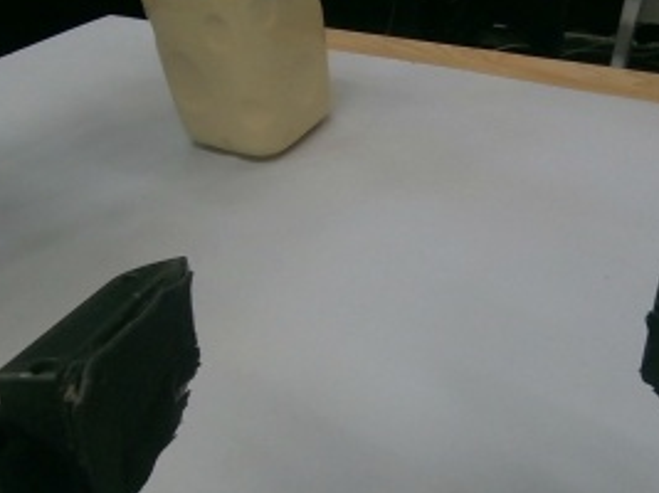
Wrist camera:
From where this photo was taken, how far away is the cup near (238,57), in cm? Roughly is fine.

about 30 centimetres

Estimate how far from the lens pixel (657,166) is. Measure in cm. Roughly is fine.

about 29 centimetres

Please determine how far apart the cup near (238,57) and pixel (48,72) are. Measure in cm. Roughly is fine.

about 31 centimetres

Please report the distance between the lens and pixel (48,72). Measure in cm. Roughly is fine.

about 52 centimetres

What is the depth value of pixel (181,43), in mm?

about 309 millimetres

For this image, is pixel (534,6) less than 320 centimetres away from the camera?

yep

